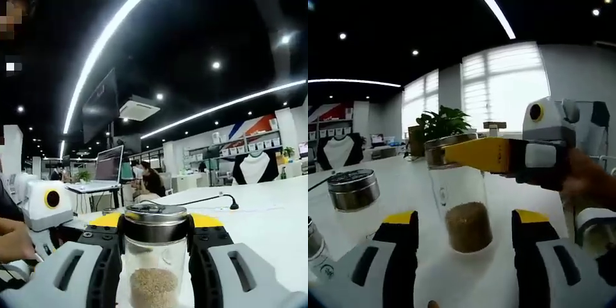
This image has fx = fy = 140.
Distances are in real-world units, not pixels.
(1) What is the direct line distance between the point at (139, 54) and the point at (43, 193)? Roughly is fine.
Solution: 2.6 m
(2) So how much further back is the point at (121, 113) than the point at (100, 77), then? Roughly is fine.
Solution: 1.0 m
(3) Depth reading at the point at (139, 54)? Roughly is fine.
Solution: 2.0 m
(4) How far does the point at (83, 154) lie from the point of view of this shot? Roughly is fine.
Solution: 5.7 m
(5) How far apart, point to point, are the point at (83, 154) and the seasoning bottle at pixel (156, 257)? Roughly is fine.
Solution: 6.5 m
(6) Does the point at (173, 143) lie farther from the camera than the seasoning bottle at pixel (156, 257)? Answer yes or no.
Solution: yes
